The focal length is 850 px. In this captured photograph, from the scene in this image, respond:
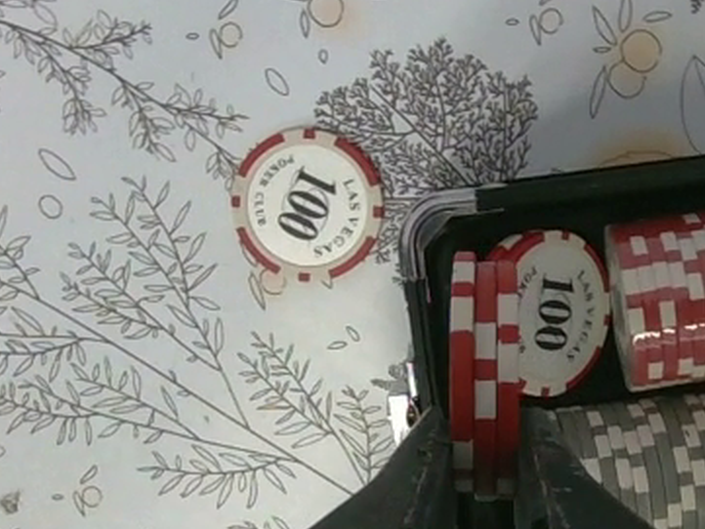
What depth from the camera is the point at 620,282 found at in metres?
0.179

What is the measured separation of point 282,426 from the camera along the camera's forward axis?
0.789ft

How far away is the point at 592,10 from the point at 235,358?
13.3 cm

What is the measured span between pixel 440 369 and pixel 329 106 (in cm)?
7.7

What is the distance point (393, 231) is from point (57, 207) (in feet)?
0.296

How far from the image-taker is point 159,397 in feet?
0.804

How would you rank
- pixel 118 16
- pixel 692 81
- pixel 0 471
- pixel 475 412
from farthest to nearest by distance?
pixel 0 471
pixel 118 16
pixel 692 81
pixel 475 412

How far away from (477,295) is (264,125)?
0.114m

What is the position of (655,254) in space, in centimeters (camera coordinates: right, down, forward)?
(6.6, -0.2, 17.6)

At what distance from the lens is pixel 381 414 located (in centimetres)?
23.5

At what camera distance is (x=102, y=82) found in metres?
0.236

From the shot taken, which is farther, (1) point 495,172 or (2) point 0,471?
(2) point 0,471

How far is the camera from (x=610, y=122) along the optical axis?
21.5 centimetres

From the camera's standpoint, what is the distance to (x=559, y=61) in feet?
0.708

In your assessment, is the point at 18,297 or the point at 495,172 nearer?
the point at 495,172

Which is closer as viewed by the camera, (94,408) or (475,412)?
(475,412)

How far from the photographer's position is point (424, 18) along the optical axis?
0.722ft

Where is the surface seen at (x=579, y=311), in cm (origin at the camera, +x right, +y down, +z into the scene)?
(5.4, 1.1, 19.5)

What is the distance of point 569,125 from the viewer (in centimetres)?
21.7

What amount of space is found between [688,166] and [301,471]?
13.4 cm

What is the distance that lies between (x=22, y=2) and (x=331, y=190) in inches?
3.62

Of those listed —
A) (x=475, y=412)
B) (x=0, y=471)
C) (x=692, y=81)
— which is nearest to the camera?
(x=475, y=412)

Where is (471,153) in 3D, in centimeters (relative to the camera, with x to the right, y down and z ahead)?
(3.2, -2.9, 22.2)
